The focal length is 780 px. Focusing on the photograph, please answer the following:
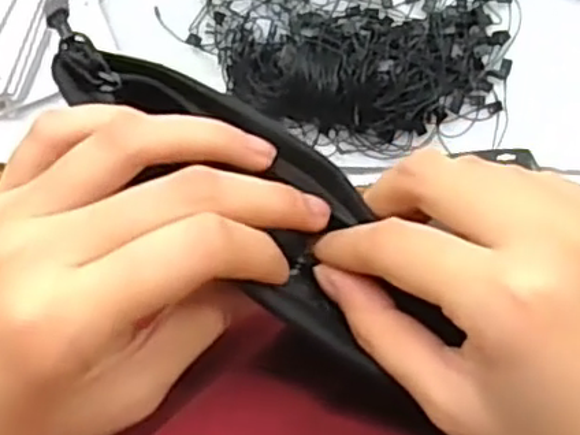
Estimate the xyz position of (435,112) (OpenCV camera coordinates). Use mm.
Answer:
(94, -67, 489)

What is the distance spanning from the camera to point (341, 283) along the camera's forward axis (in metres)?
0.25

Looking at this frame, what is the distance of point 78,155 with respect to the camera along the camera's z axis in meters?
0.22

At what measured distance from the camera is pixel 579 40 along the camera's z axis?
478 mm

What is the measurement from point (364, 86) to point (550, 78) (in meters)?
0.12

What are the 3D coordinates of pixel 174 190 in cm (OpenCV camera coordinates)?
(-3.0, -0.8, 21.7)

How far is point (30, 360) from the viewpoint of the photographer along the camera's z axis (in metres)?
0.21

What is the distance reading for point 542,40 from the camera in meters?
0.48

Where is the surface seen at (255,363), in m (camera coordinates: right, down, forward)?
(-0.011, 0.048, 0.284)

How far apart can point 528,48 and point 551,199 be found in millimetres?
306

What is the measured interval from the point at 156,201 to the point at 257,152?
0.138ft

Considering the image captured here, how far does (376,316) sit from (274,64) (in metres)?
0.28

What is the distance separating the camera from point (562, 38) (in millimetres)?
479

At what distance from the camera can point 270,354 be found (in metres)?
0.29

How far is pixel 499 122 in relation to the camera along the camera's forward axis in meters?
0.48

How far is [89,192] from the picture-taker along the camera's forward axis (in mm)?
219
